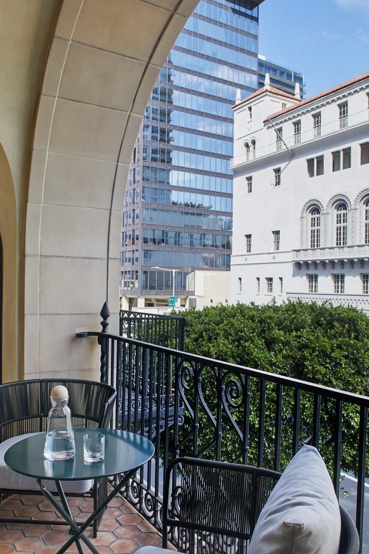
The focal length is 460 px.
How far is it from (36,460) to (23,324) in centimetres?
160

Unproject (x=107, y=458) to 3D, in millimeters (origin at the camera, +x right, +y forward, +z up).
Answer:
(-323, 1878, -767)

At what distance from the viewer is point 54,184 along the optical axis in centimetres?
333

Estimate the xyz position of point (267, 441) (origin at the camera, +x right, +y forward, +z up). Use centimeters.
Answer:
(167, 907, -331)

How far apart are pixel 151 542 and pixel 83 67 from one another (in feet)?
9.81

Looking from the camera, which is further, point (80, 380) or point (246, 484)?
point (80, 380)

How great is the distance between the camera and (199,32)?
6091 centimetres

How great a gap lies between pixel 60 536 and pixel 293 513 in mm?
2037

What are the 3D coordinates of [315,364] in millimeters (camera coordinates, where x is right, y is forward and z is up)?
(2954, 10313, -1987)

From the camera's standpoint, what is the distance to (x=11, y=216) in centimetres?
344

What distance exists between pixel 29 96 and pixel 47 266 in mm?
1172

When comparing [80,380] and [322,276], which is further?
[322,276]

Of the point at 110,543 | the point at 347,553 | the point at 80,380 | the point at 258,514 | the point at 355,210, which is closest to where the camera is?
the point at 347,553

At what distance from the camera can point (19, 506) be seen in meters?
2.79

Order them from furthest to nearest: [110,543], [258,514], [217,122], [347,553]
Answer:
[217,122] > [110,543] > [258,514] > [347,553]

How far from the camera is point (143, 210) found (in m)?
56.3

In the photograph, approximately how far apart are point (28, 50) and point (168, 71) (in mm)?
60395

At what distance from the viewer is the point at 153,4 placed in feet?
9.80

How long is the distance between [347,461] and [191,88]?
58.0 meters

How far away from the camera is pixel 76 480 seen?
1.81 m

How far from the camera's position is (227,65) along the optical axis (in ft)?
210

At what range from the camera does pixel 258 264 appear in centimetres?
4440

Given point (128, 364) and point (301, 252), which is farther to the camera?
point (301, 252)
